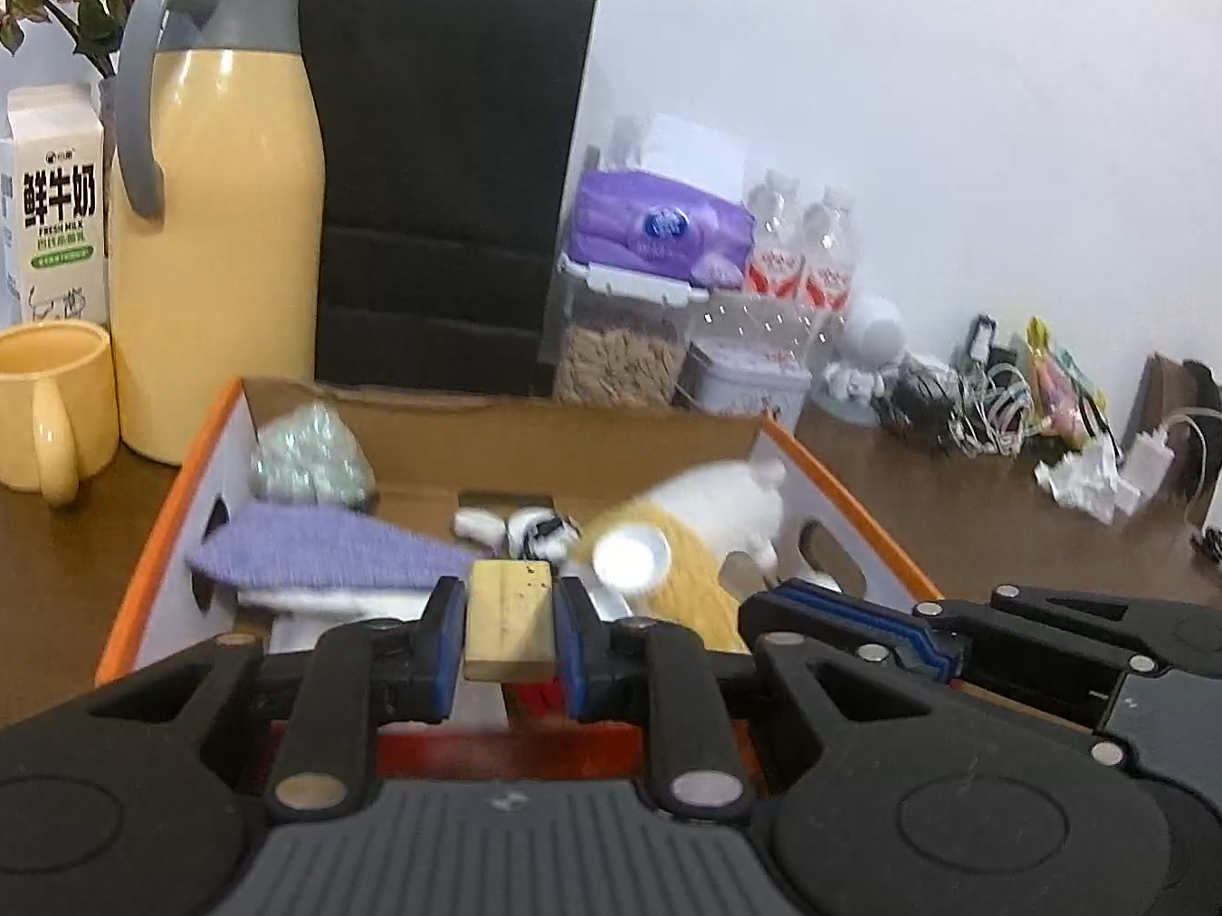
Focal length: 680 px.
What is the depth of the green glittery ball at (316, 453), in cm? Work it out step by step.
Actual size ≈ 5.8 cm
Opposite edges: (255, 447), (366, 459)
Size in pixels = √((366 − 255)² + (459 − 447)²) = 112 px
Distance = focal length × actual size / size in pixels = 680 × 5.8 / 112 = 35.2 cm
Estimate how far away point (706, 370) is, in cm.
54.7
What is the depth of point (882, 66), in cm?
54.3
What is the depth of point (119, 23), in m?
0.382
